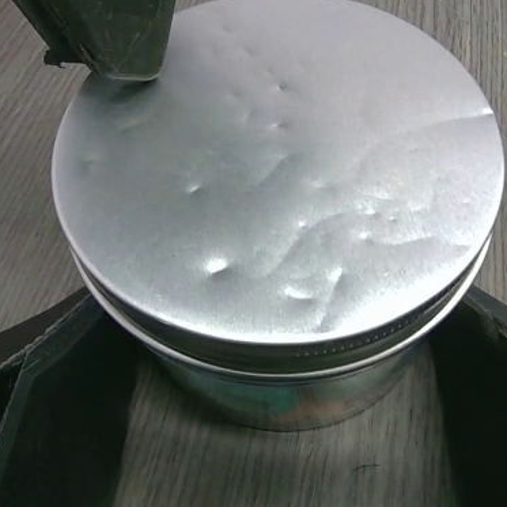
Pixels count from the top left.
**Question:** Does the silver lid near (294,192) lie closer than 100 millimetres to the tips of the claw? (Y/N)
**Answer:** Y

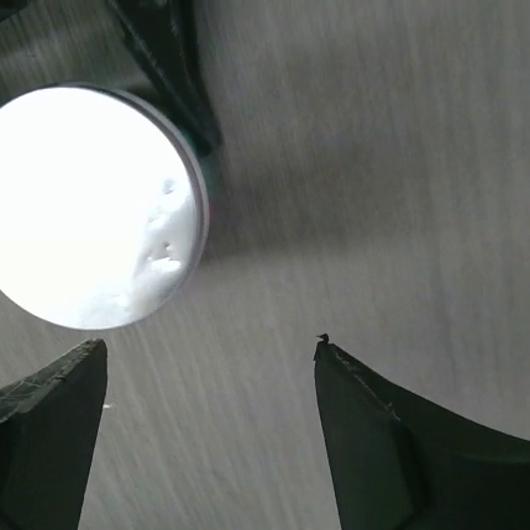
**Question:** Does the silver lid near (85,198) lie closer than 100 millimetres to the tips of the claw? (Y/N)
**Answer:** Y

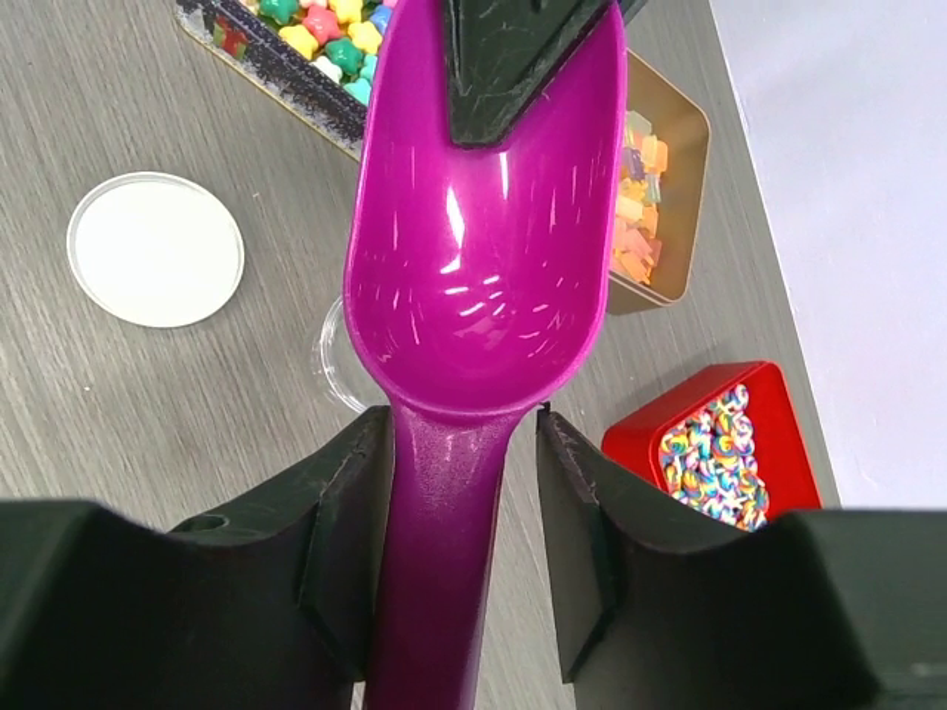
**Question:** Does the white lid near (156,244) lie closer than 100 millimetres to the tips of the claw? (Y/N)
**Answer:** N

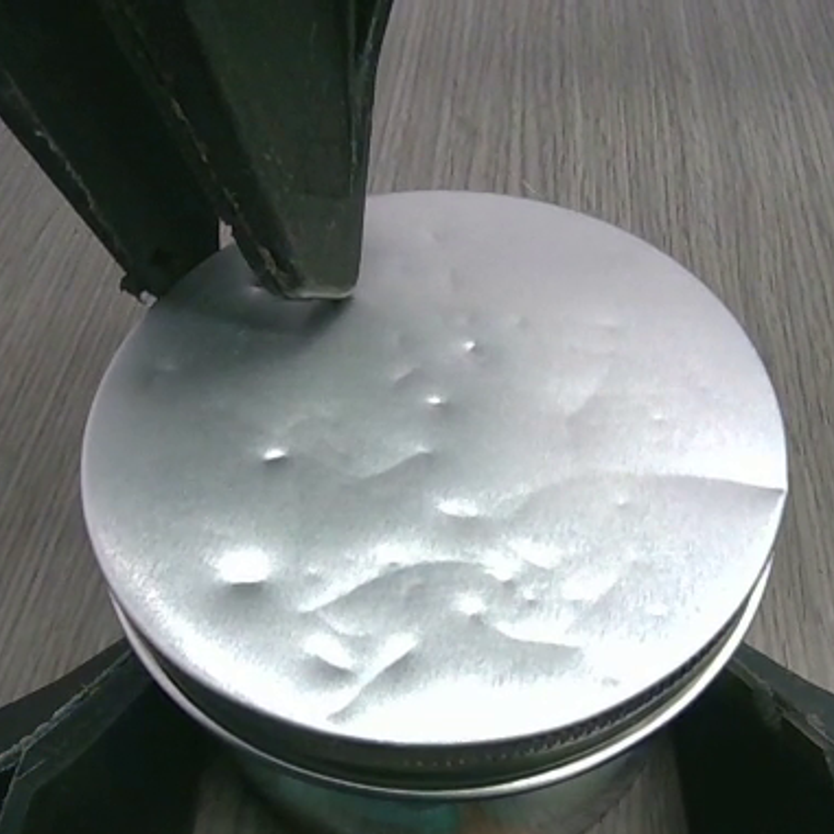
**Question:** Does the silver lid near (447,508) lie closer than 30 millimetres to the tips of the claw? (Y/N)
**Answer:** N

